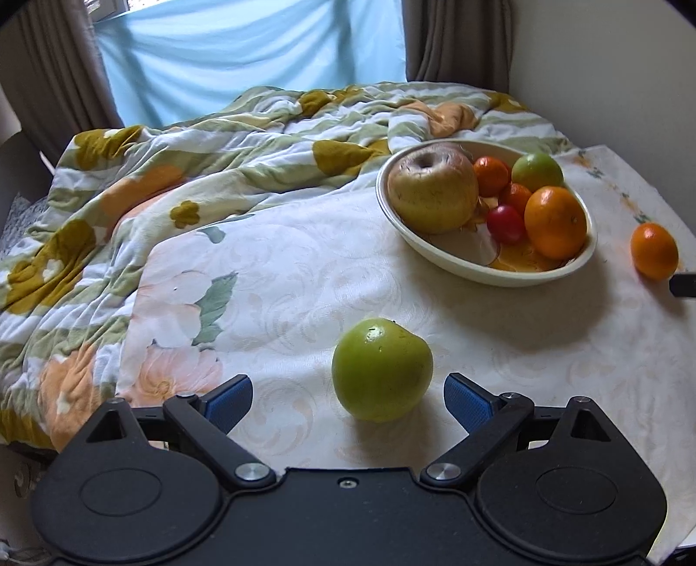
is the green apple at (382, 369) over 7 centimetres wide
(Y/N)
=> N
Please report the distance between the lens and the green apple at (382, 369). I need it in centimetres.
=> around 14.8 centimetres
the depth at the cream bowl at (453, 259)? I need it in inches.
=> around 7.8 inches
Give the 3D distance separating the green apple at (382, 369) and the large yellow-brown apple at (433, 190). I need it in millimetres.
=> around 128 millimetres
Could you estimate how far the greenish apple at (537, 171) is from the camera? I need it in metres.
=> around 0.235 metres
